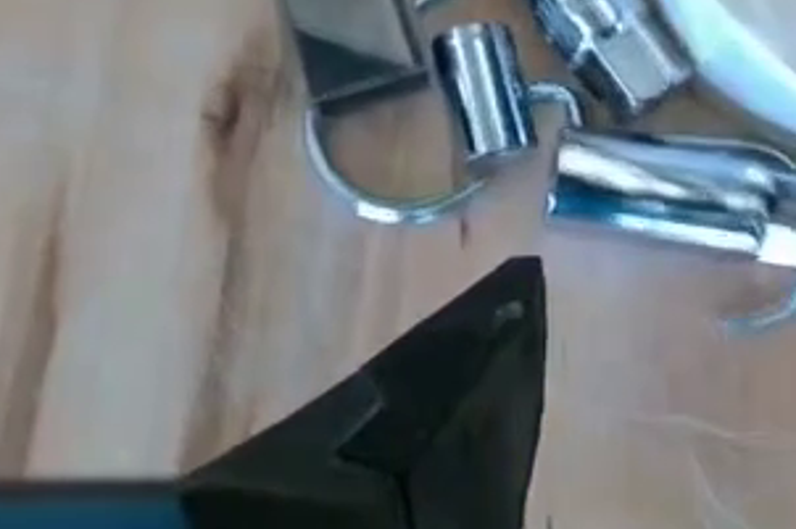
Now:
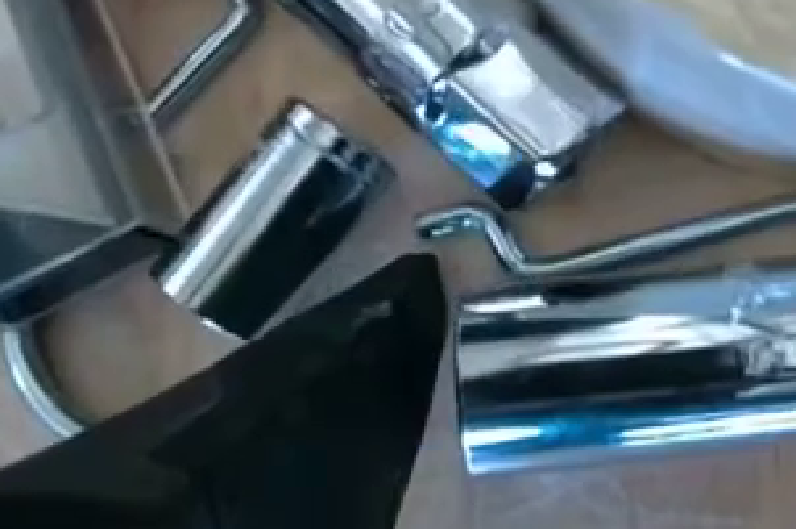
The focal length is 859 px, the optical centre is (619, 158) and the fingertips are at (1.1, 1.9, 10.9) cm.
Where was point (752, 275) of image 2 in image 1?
[727, 158]
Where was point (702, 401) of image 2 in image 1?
[681, 216]
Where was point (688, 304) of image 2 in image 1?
[690, 164]
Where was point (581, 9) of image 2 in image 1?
[680, 8]
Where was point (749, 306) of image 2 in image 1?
[721, 177]
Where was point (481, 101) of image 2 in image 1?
[609, 60]
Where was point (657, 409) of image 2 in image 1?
[657, 214]
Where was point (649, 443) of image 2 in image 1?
[648, 233]
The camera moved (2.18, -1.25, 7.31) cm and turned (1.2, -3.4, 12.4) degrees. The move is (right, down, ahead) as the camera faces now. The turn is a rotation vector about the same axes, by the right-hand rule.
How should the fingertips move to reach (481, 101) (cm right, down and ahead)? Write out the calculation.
Same point in image 1: (609, 60)
Lens distortion: small
Without the rotation = (609, 60) rotated by (-1.2, 3.4, -12.4) degrees = (641, 77)
Parallax in x = 641 - 481 = 160 px
Pixels from centre = 641 - 619 = 22 px
Depth = (focal length × move right - pixels from centre × move ahead) / parallax = (859 × 2.18 - 22 × 7.31) / 160 = (1872.62 - 160.82) / 160 = 1711.8 / 160 = 10.7 cm
Right of the camera = (x - centre x) × depth / focal length = (481 - 619) × 10.7 / 859 = -1.7 cm
Down from the camera = (y - centre y) × depth / focal length = (101 - 158) × 10.7 / 859 = -0.7 cm
Offset = (right, down, depth) - fingertips = (-1.7, -0.7, 10.7) - (1.1, 1.9, 10.9) = (-2.8, -2.6, -0.2) cm
Between the fingers? no
